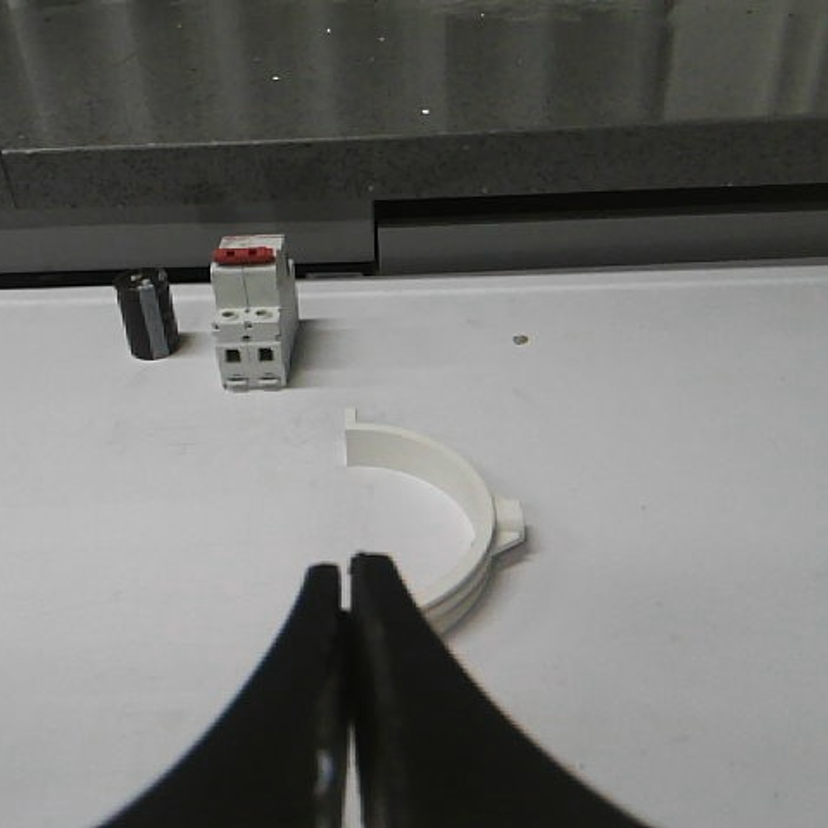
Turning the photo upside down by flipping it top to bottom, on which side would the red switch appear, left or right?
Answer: left
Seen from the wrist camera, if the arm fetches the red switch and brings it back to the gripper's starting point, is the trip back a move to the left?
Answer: no
